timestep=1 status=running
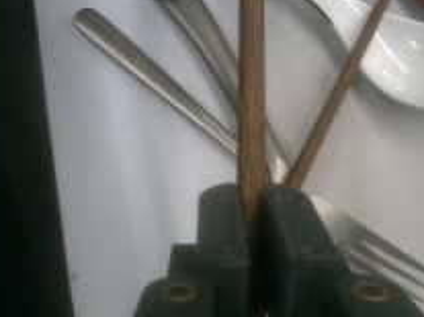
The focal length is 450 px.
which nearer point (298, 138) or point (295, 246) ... point (295, 246)
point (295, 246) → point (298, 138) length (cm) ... 13.5
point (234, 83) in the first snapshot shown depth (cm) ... 20.2
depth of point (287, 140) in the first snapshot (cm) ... 19.8
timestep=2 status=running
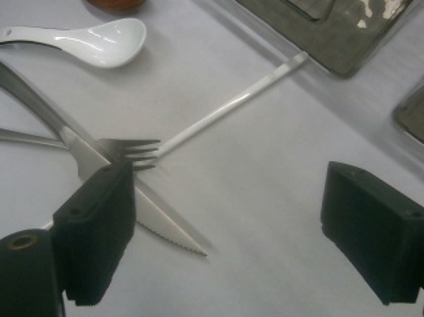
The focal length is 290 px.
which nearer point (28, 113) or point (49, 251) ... point (49, 251)
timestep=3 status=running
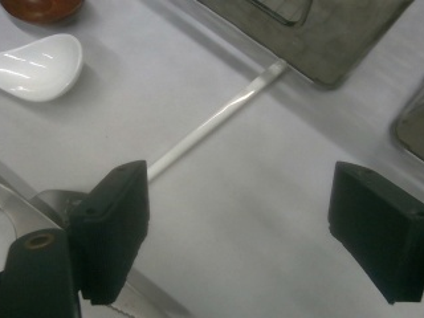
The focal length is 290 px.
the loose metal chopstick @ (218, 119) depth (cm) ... 17.0
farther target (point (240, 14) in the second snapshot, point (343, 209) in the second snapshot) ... point (240, 14) in the second snapshot
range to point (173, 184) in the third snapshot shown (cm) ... 16.4
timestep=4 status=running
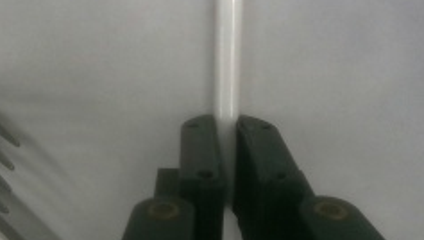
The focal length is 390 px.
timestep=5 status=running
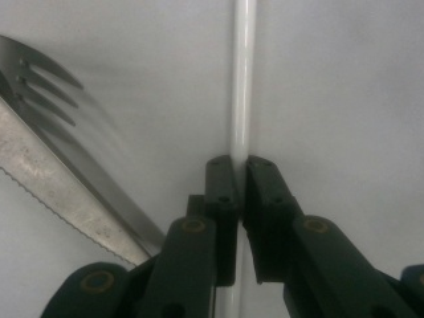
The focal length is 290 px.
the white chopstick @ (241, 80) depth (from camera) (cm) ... 10.0
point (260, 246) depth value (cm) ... 7.0
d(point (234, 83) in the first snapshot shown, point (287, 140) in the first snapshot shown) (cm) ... 3.5
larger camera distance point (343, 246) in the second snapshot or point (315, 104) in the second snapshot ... point (315, 104) in the second snapshot
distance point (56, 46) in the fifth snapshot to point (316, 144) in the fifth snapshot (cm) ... 9.8
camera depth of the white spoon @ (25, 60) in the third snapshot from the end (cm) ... 17.2
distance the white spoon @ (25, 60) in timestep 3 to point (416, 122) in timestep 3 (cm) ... 21.9
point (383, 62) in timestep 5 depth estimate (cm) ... 9.7
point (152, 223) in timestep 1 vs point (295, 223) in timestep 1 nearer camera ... point (295, 223) in timestep 1
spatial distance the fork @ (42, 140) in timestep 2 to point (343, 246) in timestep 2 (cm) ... 19.7
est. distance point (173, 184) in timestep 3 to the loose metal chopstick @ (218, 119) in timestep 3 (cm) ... 4.6
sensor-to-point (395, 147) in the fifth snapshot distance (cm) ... 10.4
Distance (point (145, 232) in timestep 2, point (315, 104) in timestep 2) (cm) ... 14.5
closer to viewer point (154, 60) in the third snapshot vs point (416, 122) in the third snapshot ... point (416, 122) in the third snapshot
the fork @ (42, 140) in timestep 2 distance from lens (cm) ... 19.8
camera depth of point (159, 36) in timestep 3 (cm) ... 18.4
